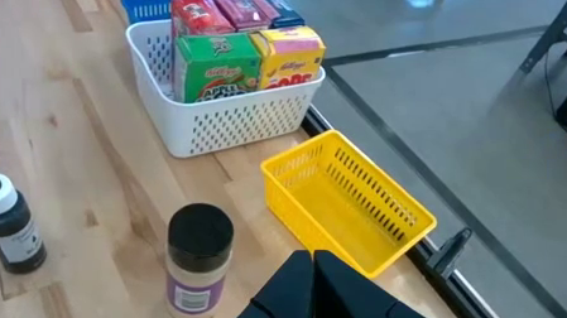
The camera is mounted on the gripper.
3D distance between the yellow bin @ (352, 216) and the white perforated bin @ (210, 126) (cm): 18.0
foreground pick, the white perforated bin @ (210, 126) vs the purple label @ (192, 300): purple label
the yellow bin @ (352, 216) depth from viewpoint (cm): 45.5
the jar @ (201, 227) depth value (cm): 28.1
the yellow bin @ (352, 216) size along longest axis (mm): 161
